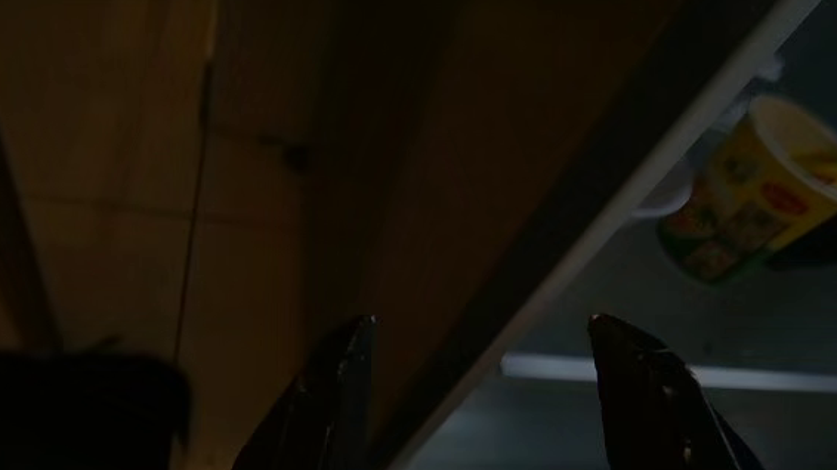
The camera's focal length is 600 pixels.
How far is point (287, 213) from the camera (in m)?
0.855
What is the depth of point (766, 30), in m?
0.153
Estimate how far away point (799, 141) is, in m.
0.396
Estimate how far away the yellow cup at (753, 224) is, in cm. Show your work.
True span ~ 12.5 cm
Edges: (709, 283), (827, 128)
Apparent span = sqrt((827 - 709)**2 + (283 - 128)**2) = 195 px
Depth = focal length * true span / apparent span = 600 * 12.5 / 195 = 38.5 cm
